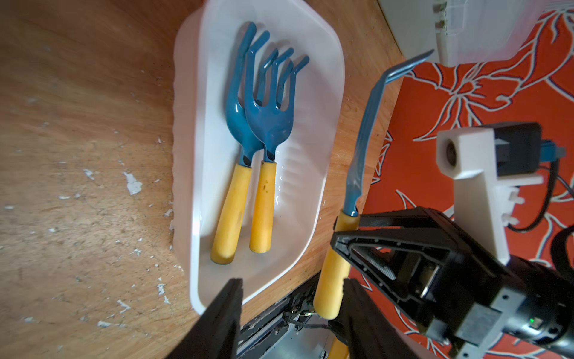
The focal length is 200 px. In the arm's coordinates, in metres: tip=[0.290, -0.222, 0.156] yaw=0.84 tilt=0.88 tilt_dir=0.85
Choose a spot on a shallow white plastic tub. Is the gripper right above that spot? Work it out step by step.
Shallow white plastic tub: at (314, 138)
Spot straight below the gripper: (166, 188)
Error right in the image ≈ 0.153 m
Error up in the image ≈ 0.014 m
Image right, in the arm's axes = (cos(yaw), sin(yaw)) = (cos(0.84), sin(0.84)) = (0.667, 0.745)
Image up, in the arm's axes = (-sin(yaw), cos(yaw)) = (-0.745, 0.667)
Move = error right × image right + error up × image up = 0.153 × (0.667, 0.745) + 0.014 × (-0.745, 0.667) = (0.092, 0.123) m
Target = tip + move = (0.290, -0.222) + (0.092, 0.123) = (0.382, -0.099) m
Length of the move = √(0.092² + 0.123²) = 0.154 m
Lined up (within 0.02 m)? 0.154 ≥ 0.02, so no
